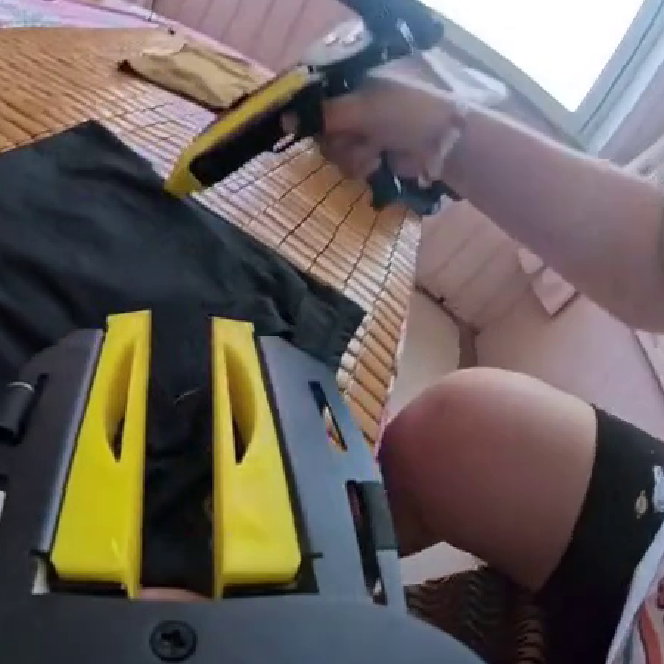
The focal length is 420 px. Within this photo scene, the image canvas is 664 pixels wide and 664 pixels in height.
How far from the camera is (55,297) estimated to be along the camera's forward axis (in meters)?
0.268

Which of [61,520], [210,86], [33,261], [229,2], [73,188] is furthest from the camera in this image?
[229,2]

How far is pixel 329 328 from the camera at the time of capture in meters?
0.449

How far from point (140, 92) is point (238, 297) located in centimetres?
51.8

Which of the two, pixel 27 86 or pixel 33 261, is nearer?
pixel 33 261

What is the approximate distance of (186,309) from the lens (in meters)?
0.344

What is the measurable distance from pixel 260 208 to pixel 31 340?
1.221ft

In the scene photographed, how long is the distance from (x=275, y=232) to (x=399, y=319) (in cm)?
20.0

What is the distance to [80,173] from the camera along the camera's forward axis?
379 mm

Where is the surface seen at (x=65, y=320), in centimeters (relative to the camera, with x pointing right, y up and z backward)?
(-19.5, 0.8, -26.2)

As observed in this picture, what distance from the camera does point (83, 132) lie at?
0.418 metres

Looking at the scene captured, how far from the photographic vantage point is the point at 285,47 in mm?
1758

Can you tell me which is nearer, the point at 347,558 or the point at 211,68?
the point at 347,558

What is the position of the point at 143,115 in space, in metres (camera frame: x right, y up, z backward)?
(-0.279, 0.350, -0.558)

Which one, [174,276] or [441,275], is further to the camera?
[441,275]

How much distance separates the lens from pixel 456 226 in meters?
2.179

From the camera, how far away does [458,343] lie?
2.217m

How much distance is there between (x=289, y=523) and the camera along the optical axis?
71 mm

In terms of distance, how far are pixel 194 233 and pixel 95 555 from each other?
0.404 meters

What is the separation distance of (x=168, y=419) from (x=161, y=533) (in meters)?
0.082

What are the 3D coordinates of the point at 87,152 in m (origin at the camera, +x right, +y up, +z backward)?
(-0.277, 0.218, -0.403)

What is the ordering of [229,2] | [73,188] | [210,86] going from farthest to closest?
[229,2] → [210,86] → [73,188]

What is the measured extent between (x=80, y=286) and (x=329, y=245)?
37.0 centimetres
